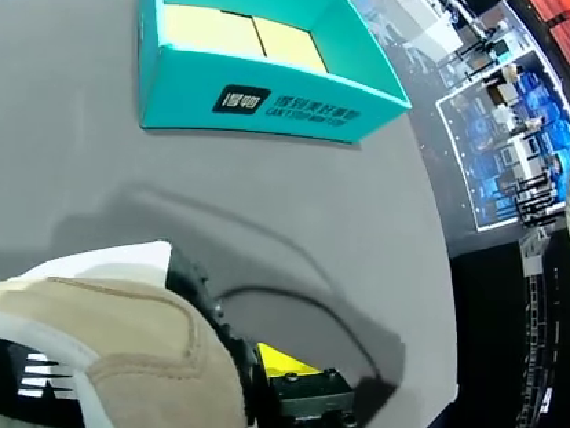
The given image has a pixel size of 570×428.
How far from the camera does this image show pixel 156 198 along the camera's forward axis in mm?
307

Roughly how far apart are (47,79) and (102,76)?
8.1 cm

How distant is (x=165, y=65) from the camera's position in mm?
232

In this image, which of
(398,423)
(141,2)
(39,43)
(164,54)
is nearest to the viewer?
(164,54)

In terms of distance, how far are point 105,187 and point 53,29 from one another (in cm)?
31.0

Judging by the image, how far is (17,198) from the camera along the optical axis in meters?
0.218

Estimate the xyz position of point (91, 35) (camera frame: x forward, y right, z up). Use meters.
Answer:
(0.313, -0.275, 0.288)

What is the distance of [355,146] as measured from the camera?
0.521 m

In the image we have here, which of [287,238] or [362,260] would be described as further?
[362,260]

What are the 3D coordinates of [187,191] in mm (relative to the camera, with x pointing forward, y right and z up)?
(330, -113, 27)

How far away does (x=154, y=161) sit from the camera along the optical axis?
1.043 feet

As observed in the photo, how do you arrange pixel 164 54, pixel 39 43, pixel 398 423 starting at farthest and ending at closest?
pixel 398 423 > pixel 39 43 > pixel 164 54

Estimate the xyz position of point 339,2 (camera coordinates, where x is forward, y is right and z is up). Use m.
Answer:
(0.475, 0.132, 0.431)

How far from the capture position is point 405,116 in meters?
0.687

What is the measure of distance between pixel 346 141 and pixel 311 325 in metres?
0.312

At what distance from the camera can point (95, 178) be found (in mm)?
275

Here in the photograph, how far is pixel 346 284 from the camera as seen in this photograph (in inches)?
16.47

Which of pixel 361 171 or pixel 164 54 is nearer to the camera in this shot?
pixel 164 54

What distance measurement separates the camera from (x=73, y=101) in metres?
0.280

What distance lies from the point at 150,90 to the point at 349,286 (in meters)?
0.368

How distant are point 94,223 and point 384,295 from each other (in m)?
0.438

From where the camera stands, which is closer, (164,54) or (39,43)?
(164,54)

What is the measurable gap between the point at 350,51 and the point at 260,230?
0.385m
